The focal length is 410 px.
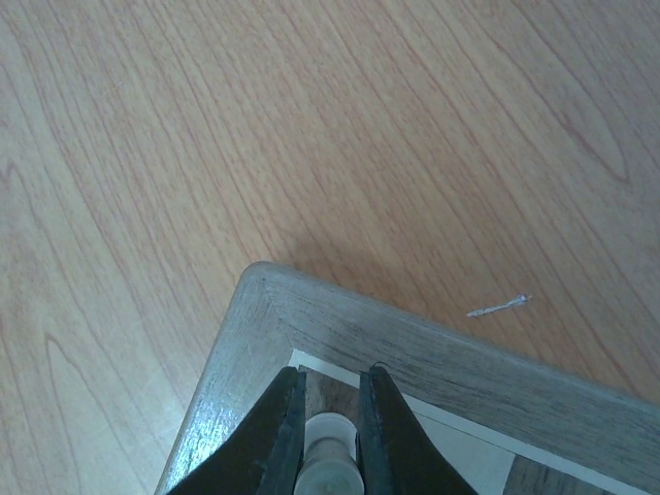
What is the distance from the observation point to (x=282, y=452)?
6.7 cm

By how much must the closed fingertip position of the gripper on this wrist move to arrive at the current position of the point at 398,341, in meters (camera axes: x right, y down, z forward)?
(0.017, -0.008, 0.012)

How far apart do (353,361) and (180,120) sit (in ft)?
0.357

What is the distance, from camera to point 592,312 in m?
0.126

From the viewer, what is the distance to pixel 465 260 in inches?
5.23

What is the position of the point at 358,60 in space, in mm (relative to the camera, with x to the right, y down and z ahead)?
(10, -68, 146)

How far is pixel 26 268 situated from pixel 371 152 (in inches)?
5.35

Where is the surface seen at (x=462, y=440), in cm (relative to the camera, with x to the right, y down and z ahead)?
(3.4, 5.0, 10.3)

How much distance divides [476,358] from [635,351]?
0.195 ft

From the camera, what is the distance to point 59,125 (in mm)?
157

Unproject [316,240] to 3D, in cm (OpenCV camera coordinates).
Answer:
(-0.5, -0.2, 13.9)

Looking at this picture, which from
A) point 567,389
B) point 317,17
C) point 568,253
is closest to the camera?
point 567,389

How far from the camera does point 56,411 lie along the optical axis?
0.142 m

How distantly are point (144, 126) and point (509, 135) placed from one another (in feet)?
0.436

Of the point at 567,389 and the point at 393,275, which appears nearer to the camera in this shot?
the point at 567,389

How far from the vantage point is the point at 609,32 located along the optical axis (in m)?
0.138

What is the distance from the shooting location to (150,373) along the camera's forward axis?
140 millimetres

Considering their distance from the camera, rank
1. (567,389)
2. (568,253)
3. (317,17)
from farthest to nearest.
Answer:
(317,17) > (568,253) > (567,389)

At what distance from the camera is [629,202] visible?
0.424 feet

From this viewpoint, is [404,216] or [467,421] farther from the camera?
[404,216]

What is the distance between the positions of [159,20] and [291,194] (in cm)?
9.1

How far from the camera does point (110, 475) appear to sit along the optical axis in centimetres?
13.7

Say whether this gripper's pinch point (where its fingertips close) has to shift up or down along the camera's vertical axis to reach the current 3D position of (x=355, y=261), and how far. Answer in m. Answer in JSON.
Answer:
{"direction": "up", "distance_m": 0.029}

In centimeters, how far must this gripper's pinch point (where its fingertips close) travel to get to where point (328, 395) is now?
1.4

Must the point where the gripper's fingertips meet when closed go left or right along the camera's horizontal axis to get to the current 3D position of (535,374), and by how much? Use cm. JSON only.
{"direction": "right", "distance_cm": 5.1}

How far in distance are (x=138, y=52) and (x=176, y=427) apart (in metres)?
0.142
